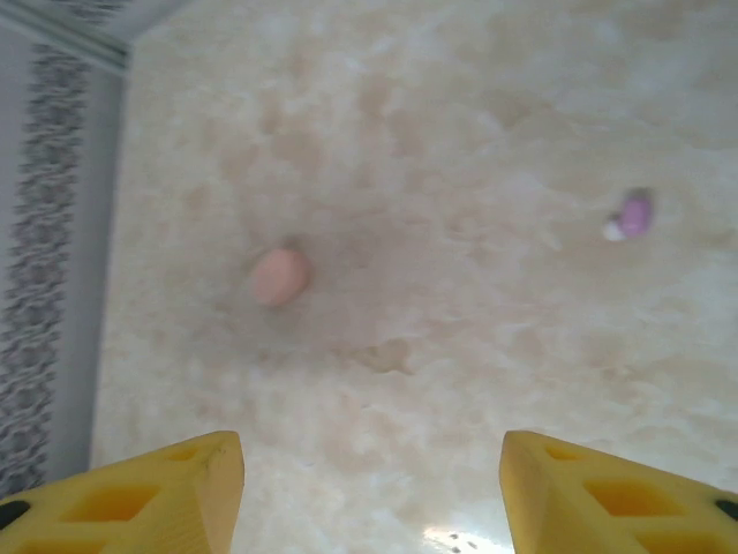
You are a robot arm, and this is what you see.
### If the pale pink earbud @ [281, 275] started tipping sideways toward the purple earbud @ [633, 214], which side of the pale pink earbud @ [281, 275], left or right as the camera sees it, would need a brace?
Right.

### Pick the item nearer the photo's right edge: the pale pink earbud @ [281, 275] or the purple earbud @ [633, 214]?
The purple earbud.

